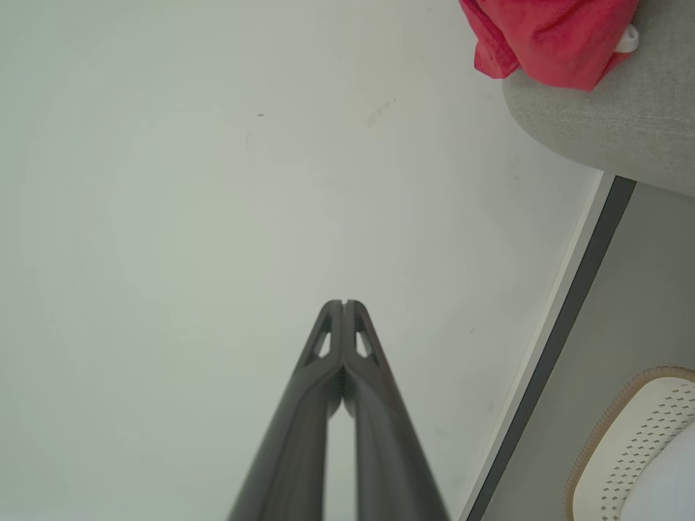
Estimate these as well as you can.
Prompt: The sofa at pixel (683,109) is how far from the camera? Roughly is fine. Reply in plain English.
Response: Roughly 18cm.

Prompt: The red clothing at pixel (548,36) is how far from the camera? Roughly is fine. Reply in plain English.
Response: Roughly 19cm.

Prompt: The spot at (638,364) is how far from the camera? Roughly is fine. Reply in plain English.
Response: Roughly 52cm.

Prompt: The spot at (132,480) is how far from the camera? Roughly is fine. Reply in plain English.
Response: Roughly 79cm.

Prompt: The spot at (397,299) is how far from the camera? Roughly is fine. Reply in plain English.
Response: Roughly 62cm.

